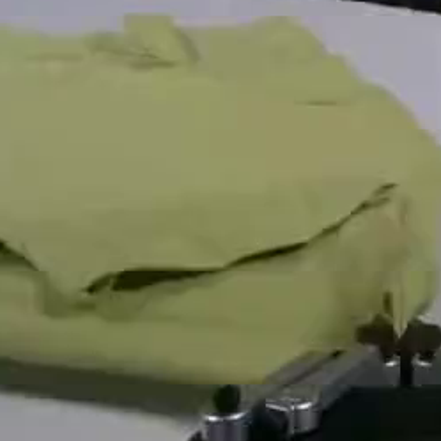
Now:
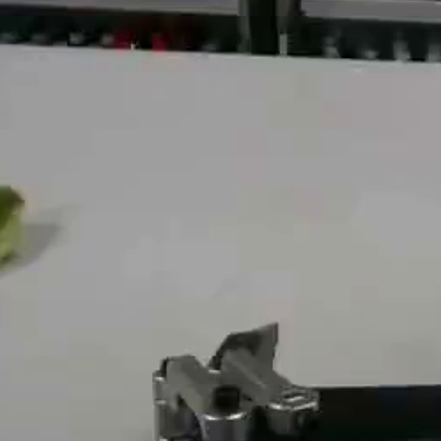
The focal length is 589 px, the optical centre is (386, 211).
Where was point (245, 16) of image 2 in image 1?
out of view
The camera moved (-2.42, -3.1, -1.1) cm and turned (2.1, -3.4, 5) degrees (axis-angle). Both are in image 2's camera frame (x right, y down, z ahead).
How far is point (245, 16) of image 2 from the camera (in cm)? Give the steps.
Match in image 1: out of view, so can't triangulate
Estimated depth ≈ 101.3 cm
